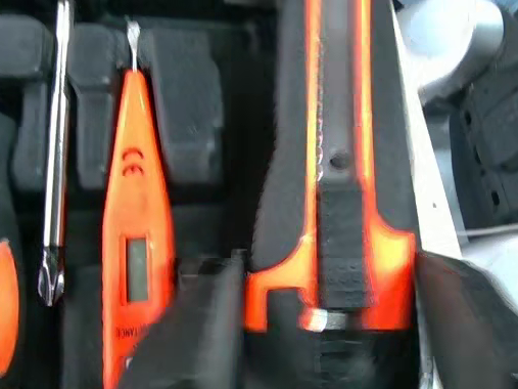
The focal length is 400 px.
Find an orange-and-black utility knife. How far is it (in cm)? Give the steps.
Location: (335, 239)
Opposite edges: (260, 207), (416, 213)
Size in the image = sqrt((416 - 260)^2 + (213 - 207)^2) = 156 px
True size: about 3.9 cm
Depth = focal length * true size / size in the image = 400 * 3.9 / 156 = 10.0 cm
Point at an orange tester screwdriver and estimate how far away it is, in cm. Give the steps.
Location: (138, 230)
Opposite edges: (104, 214), (171, 214)
Size in the image = 171 - 104 = 67 px
True size: about 1.6 cm
Depth = focal length * true size / size in the image = 400 * 1.6 / 67 = 9.6 cm
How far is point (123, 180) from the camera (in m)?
0.10
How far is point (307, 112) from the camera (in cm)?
10.4
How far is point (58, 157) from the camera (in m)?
0.10
